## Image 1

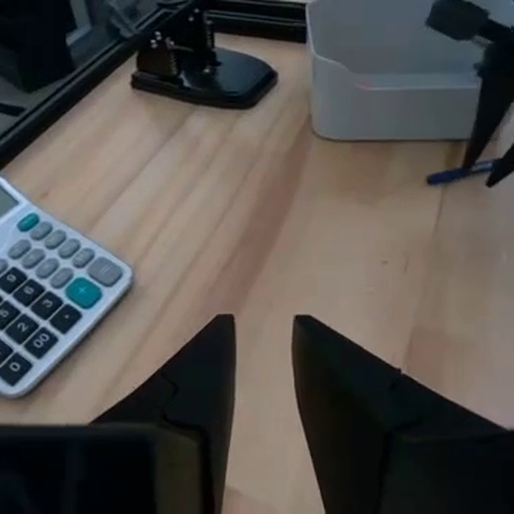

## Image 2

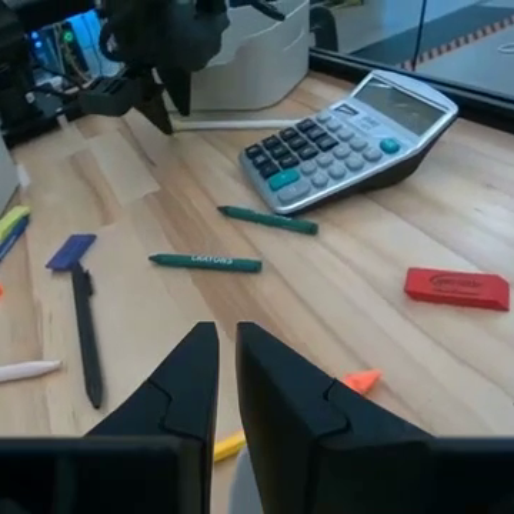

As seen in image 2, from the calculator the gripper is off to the left.
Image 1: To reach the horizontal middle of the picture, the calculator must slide right.
